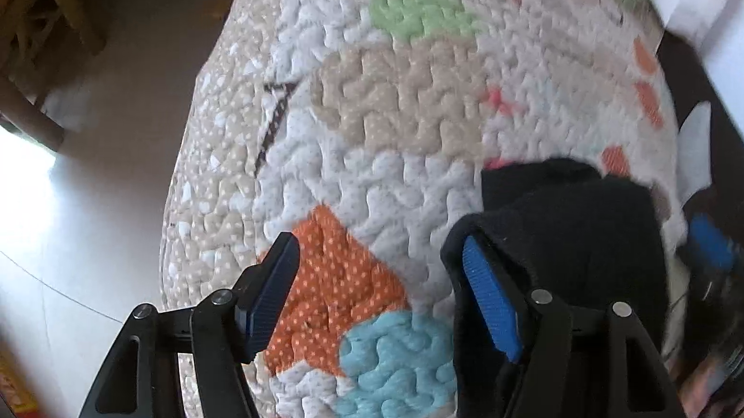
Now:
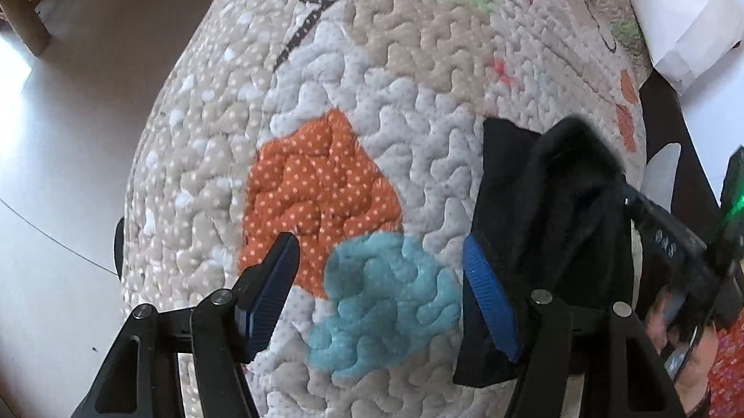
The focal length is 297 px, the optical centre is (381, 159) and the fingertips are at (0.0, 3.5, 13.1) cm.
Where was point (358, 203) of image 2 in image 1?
[360, 292]
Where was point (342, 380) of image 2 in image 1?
out of view
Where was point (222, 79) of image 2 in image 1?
[213, 189]
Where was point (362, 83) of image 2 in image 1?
[342, 170]
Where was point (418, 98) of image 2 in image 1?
[406, 169]
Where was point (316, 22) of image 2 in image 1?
[285, 112]
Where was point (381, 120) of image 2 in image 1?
[369, 205]
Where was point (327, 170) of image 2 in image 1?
[325, 267]
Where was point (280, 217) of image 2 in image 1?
[290, 315]
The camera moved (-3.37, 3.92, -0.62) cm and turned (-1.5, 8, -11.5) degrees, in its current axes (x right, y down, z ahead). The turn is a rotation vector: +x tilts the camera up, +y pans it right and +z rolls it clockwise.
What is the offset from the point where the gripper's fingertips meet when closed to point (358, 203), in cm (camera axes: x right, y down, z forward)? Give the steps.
In image 1: (360, 292)
Lens distortion: too large to triangulate
Depth by eye: about 15.3 cm
Right of the camera = (x - centre x) * depth / focal length = (358 - 381) * 15.3 / 297 = -1.2 cm
Down from the camera = (y - centre y) * depth / focal length = (203 - 159) * 15.3 / 297 = 2.3 cm
From the fingertips = (right, down, depth) - fingertips = (-1.2, 2.3, 15.3) - (0.0, 3.5, 13.1) = (-1.2, -1.2, 2.2) cm
Between the fingers? no
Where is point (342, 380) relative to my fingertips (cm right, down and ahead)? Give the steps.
In image 1: out of view, so can't triangulate
Depth by eye: about 12.6 cm
Right of the camera: about -2.1 cm
Down from the camera: about 12.0 cm
From the fingertips = (right, down, depth) - fingertips = (-2.1, 12.0, 12.6) - (0.0, 3.5, 13.1) = (-2.1, 8.5, -0.5) cm
Between the fingers? no
